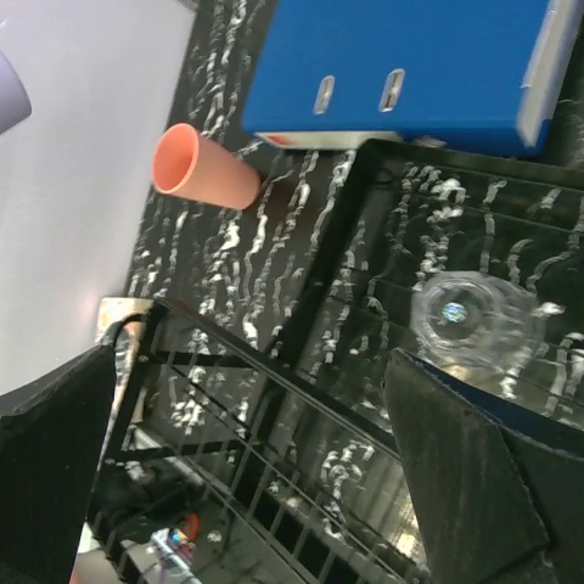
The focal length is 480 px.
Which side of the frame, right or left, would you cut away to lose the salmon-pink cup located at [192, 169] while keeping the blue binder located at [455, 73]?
left
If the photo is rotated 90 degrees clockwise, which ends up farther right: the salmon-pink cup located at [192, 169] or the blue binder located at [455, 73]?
the blue binder
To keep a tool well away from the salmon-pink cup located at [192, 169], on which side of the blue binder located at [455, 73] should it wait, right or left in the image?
right
